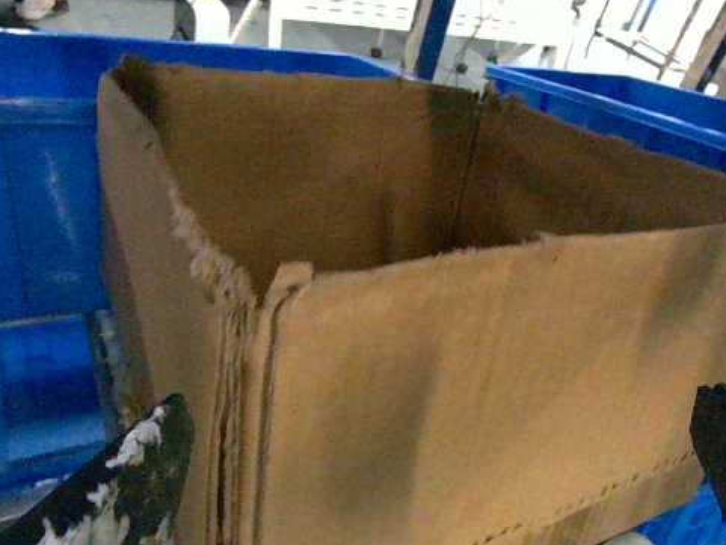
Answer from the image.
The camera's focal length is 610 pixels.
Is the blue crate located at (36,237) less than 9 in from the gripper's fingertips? No.
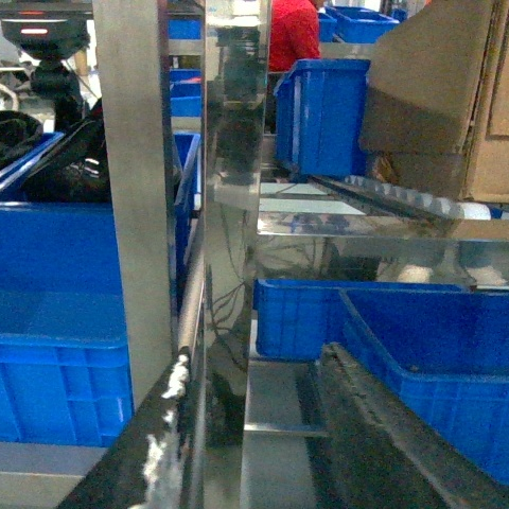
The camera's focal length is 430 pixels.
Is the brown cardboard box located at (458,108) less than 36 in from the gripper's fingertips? Yes.
